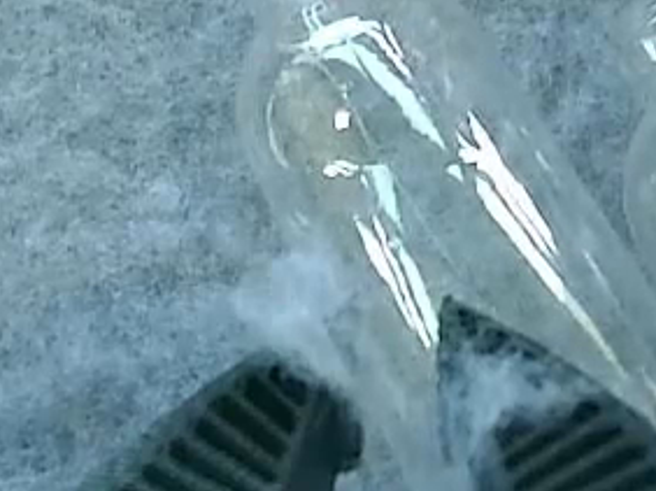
Question: I'm trying to tell which is farther from the camera, the spot at <536, 36> or the spot at <422, 194>.
Answer: spot at <536, 36>

Question: How far away from the viewer does the spot at <533, 70> sit (m)? Digits only.
Answer: 0.180

Question: what depth is the spot at <212, 340> at
(Unit: m) Digits only.
Answer: 0.175

Question: What's the distance to the spot at <133, 336> from the camera position (m)? Digits only.
Answer: 0.178

Question: Find the depth of the spot at <75, 87>. (Unit: m) Digits only.
Answer: 0.195

Question: Give the depth of the spot at <87, 22> relative to the camera. (Unit: m) Digits only.
Answer: 0.200

